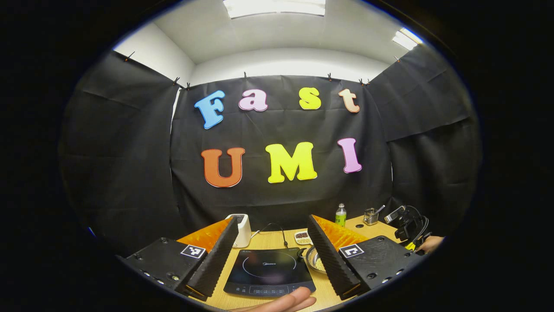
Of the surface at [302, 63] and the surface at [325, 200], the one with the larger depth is the surface at [302, 63].
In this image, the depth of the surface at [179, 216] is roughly 28.3 inches.
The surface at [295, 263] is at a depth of 14.9 inches.
